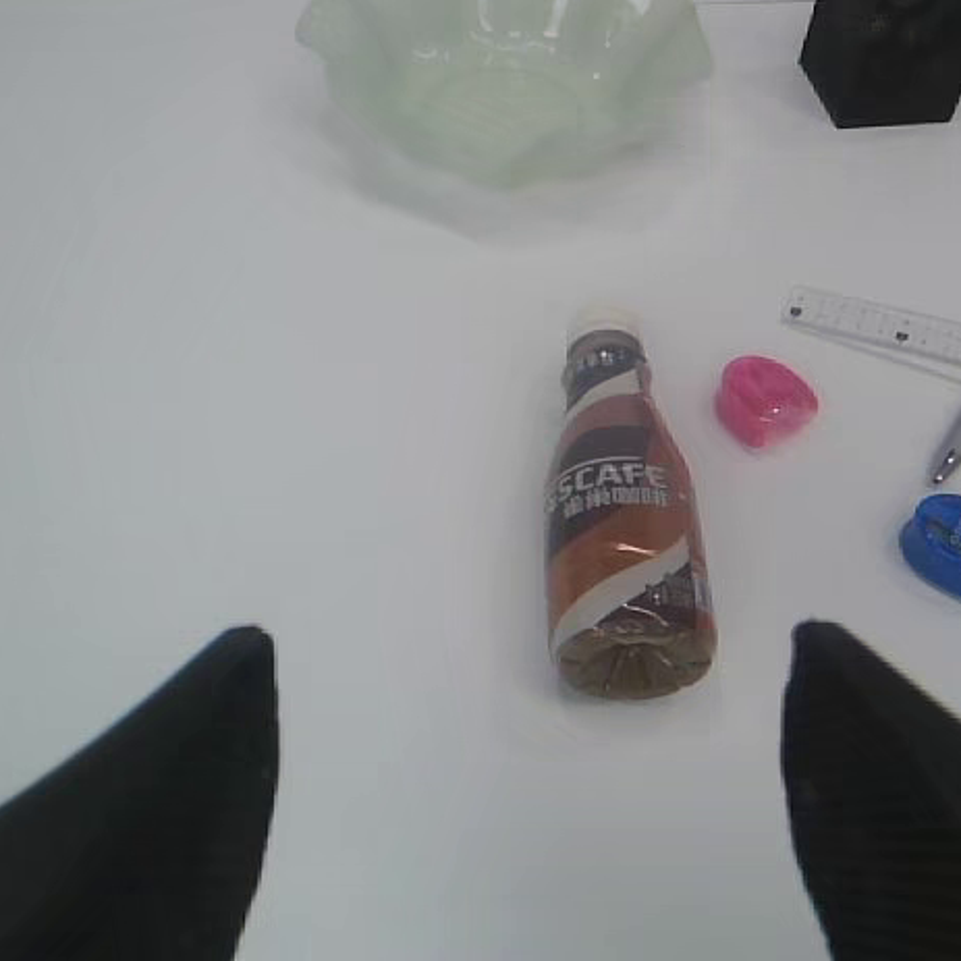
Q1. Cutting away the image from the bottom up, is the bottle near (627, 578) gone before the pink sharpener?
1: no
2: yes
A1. 2

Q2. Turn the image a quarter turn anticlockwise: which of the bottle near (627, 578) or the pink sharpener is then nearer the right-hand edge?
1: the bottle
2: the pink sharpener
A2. 1

